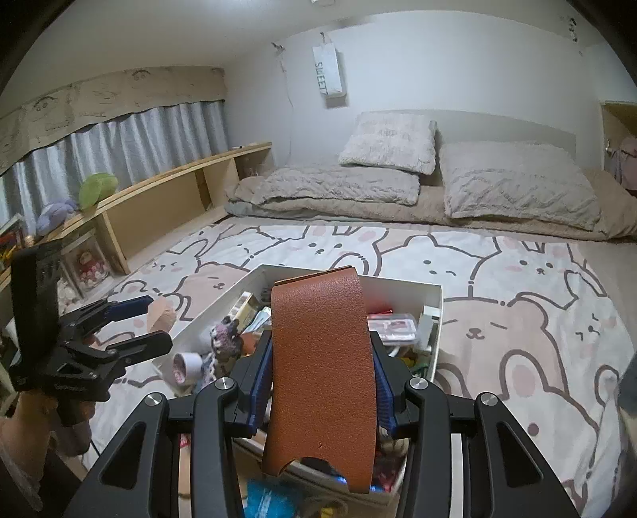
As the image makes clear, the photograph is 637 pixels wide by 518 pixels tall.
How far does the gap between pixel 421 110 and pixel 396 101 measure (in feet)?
0.422

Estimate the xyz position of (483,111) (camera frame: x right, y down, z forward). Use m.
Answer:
(0.744, -0.746, 0.758)

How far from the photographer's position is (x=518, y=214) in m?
0.590

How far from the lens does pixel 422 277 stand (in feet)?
1.683

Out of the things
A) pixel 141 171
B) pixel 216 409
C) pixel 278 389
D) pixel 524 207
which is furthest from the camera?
pixel 141 171

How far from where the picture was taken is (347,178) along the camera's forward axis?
0.880 m

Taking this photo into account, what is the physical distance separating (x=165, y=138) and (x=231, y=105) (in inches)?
20.74

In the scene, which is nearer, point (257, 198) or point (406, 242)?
point (406, 242)

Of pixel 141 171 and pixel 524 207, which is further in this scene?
pixel 141 171

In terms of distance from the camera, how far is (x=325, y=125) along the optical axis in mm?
1130

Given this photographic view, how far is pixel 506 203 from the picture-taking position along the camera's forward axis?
1.984 ft

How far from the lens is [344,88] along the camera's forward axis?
3.173 feet

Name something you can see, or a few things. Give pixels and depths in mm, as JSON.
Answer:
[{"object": "brown leather sleeve", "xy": [323, 351], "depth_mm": 95}, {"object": "wooden shelf", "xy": [167, 199], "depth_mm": 1017}]

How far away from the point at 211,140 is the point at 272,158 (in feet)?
1.354

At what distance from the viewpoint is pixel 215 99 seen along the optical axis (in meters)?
1.144

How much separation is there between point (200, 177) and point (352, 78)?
37.88 inches

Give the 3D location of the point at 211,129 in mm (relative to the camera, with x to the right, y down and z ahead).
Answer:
(-679, -892, 1219)

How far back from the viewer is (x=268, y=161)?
136.7cm
